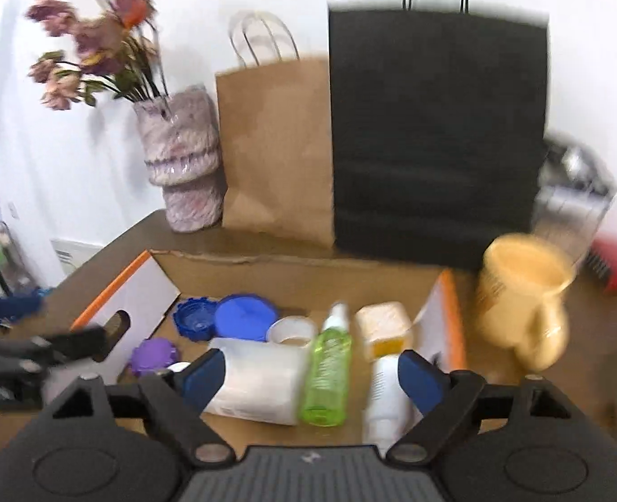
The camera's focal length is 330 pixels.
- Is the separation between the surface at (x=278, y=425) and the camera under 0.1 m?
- no
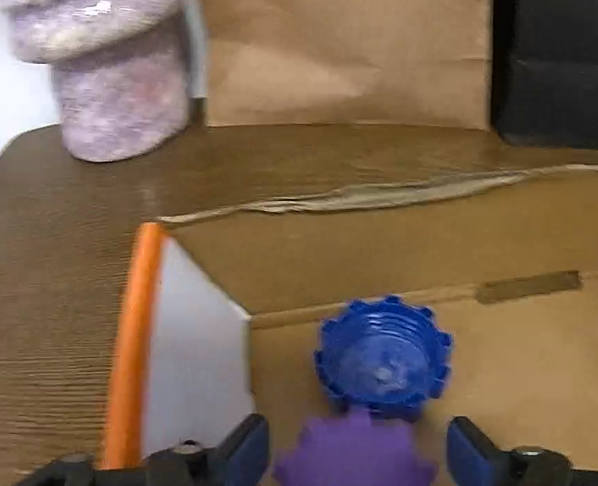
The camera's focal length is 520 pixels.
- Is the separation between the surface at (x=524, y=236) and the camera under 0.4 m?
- yes
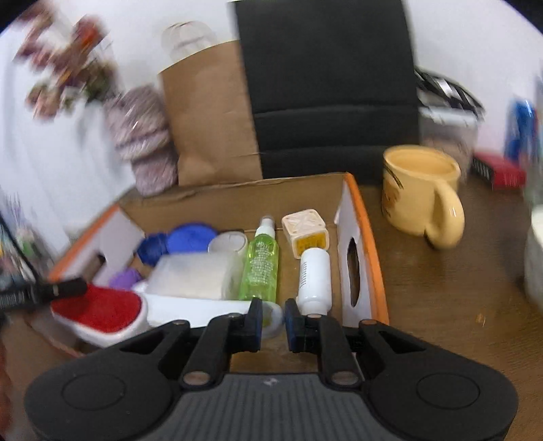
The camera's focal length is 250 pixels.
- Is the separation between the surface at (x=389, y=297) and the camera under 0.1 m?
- no
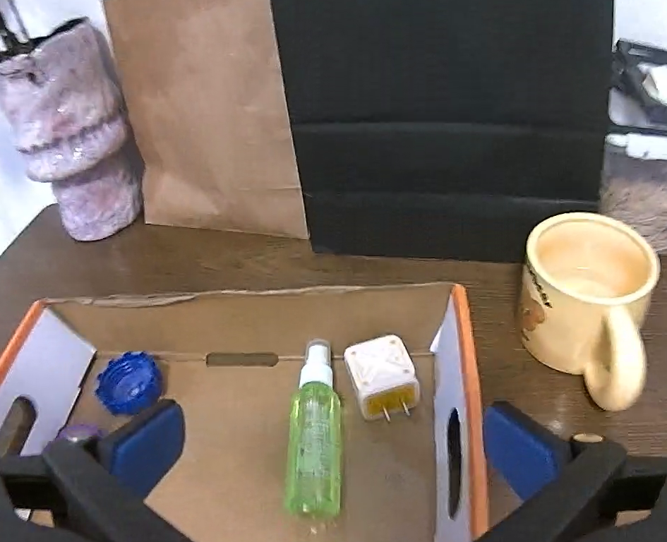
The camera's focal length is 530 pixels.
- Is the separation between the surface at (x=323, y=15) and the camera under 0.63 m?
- yes
